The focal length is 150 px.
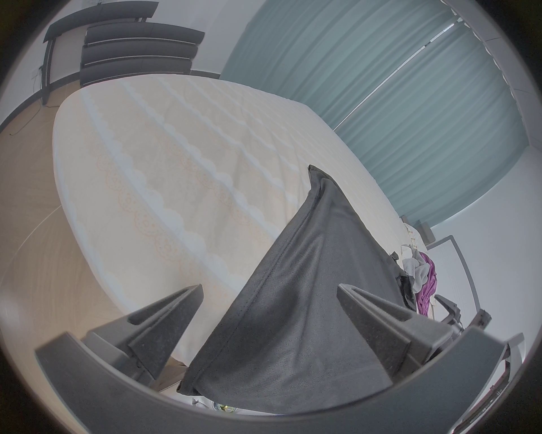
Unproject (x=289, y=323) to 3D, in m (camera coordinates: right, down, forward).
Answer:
(0.019, 0.105, 0.124)

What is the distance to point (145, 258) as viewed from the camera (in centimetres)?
9.1

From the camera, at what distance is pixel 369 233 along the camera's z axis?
0.340m

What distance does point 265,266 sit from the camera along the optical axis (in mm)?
148

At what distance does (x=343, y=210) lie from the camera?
0.315 meters

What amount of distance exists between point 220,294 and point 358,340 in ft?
0.725

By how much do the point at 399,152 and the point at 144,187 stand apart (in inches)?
72.66

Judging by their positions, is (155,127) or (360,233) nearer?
(155,127)

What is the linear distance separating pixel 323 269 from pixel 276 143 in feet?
0.857

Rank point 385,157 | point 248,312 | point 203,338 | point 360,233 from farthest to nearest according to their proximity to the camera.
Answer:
1. point 385,157
2. point 360,233
3. point 248,312
4. point 203,338

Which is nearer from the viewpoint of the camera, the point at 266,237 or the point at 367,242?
the point at 266,237

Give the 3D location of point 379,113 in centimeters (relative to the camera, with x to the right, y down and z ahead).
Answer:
(104.1, -98.7, 101.4)

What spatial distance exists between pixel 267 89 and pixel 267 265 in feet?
6.358

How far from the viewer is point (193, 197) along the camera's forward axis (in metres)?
0.136

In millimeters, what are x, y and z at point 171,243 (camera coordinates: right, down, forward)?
(-83, 22, 107)

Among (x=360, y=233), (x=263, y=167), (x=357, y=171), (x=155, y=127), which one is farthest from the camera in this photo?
(x=357, y=171)

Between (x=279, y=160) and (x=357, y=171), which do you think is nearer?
(x=279, y=160)

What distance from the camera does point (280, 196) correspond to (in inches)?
8.45

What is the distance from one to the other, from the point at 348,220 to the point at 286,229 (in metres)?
0.197

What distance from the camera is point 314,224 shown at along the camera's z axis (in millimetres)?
206

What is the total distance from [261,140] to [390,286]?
1.601 ft

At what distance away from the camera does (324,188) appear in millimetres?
295

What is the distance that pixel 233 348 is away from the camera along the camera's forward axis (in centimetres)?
9.1
